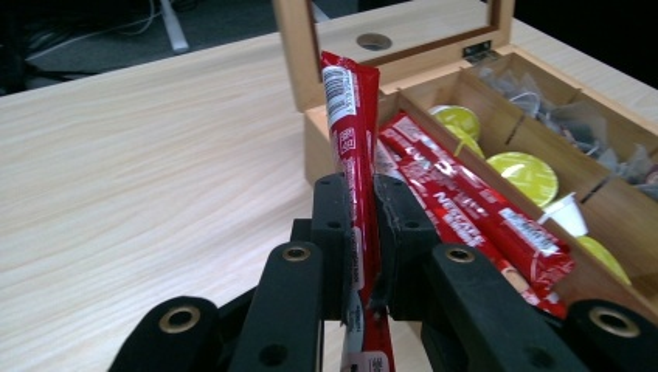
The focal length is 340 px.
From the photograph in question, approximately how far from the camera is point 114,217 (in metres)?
0.268

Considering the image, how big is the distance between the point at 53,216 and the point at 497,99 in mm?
368

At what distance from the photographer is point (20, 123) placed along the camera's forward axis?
33.3 centimetres

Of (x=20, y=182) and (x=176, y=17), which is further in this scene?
(x=176, y=17)

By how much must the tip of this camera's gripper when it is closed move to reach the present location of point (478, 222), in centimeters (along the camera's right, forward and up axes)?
(7.9, 8.5, -1.4)

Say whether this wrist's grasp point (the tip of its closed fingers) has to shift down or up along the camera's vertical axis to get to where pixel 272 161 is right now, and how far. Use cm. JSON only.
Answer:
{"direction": "up", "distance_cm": 3.0}

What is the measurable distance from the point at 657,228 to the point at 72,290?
38.3 cm

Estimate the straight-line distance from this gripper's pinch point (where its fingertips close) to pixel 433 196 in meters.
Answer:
0.108

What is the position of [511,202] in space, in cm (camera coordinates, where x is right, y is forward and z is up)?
(11.3, 20.9, -1.0)

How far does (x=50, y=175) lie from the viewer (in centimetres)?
29.2

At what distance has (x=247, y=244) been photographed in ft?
0.842

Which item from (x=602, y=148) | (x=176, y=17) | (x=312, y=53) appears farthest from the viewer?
(x=176, y=17)

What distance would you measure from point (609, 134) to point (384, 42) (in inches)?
11.44

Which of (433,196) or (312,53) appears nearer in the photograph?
(433,196)

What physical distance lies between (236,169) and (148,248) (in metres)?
0.097

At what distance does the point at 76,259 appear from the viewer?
244mm

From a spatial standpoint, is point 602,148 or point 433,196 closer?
point 433,196

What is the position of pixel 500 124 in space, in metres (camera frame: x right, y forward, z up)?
(0.141, 0.276, 0.051)

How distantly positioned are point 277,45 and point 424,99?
0.242 m

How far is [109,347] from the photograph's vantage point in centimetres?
20.8

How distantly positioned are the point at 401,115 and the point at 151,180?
0.219m

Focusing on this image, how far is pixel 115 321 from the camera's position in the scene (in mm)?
218

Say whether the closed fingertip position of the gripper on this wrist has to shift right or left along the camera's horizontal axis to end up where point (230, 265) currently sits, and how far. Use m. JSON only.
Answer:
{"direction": "left", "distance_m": 0.081}

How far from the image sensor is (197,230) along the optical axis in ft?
0.862

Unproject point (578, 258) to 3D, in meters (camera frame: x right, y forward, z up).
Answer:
(0.137, 0.184, -0.040)

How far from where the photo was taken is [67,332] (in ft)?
0.698

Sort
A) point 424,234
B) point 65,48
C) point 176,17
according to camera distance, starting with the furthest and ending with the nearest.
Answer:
point 176,17 > point 65,48 > point 424,234
